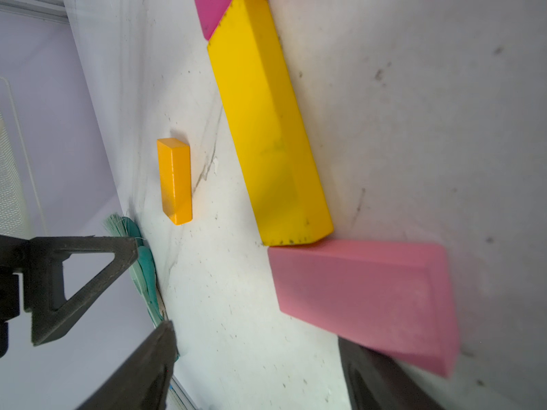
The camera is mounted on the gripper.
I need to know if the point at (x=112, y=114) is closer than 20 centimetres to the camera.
no

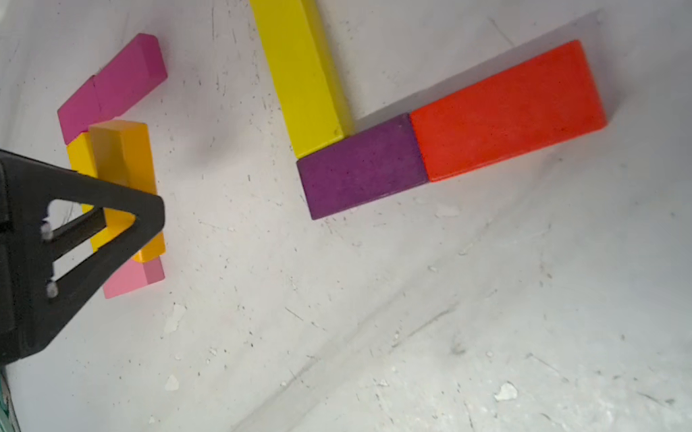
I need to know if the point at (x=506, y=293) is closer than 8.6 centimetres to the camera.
no

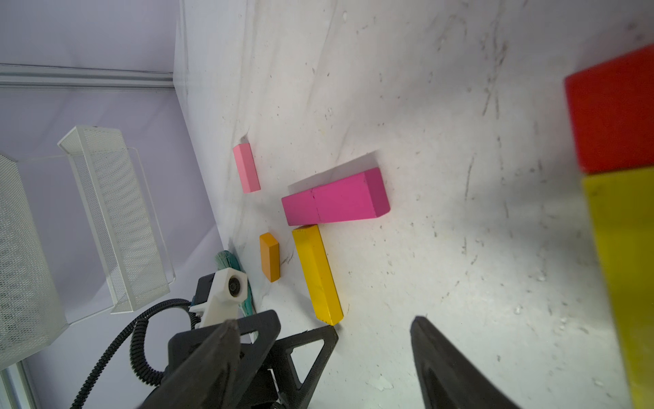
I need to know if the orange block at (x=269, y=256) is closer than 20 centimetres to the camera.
no

